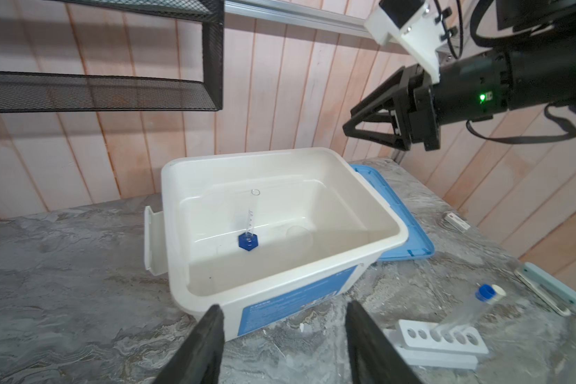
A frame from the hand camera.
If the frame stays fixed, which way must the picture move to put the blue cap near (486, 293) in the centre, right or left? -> Left
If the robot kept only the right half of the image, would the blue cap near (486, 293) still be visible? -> Yes
